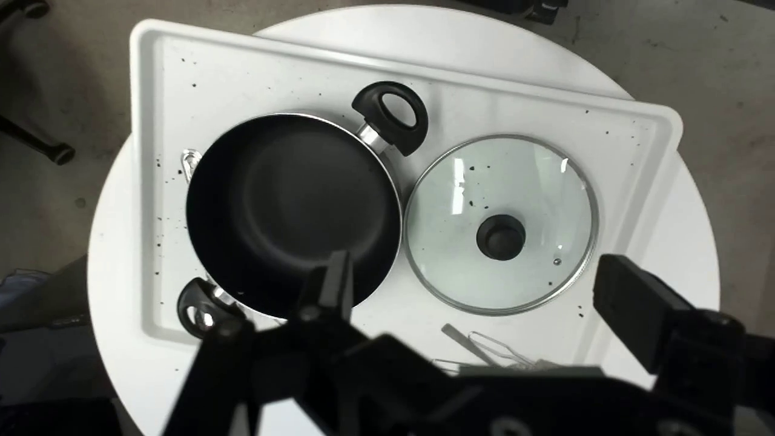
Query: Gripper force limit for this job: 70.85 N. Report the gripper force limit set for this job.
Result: The gripper force limit is 70.85 N.
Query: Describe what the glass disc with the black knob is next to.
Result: The glass lid is next to the black pot on the white tray.
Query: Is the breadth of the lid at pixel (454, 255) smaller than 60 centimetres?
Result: yes
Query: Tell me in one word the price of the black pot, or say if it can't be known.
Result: Unknown
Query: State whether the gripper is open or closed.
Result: The gripper looks open, with its black fingers spread apart.
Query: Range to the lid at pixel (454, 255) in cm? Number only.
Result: 60.6
